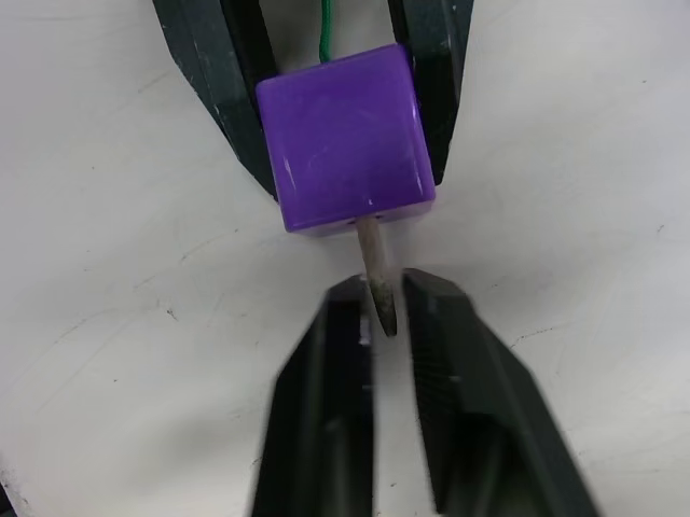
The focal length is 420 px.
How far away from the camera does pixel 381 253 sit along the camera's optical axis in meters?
0.10

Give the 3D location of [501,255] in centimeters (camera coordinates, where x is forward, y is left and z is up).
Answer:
(10.2, -3.8, 0.0)

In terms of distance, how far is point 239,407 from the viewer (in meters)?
0.11

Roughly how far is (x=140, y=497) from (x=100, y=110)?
0.10 metres

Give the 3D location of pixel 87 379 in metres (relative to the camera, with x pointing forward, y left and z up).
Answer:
(0.108, 0.067, -0.032)

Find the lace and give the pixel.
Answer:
(376,282)

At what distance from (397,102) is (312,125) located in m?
0.02

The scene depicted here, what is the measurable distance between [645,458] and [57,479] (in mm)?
145

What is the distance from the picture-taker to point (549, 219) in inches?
4.03

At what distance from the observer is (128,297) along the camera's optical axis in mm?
108

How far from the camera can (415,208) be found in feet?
0.27

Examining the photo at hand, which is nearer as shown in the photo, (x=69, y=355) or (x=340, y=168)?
(x=340, y=168)

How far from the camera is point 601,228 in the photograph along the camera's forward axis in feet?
0.34

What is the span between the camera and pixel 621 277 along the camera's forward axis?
4.04 inches

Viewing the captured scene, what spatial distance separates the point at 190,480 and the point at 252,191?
0.08m

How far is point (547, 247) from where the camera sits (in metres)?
0.10
